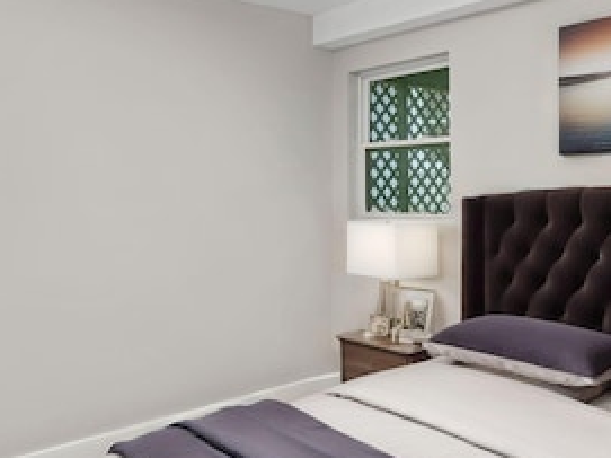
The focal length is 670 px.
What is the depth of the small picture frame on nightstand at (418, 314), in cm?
363.3
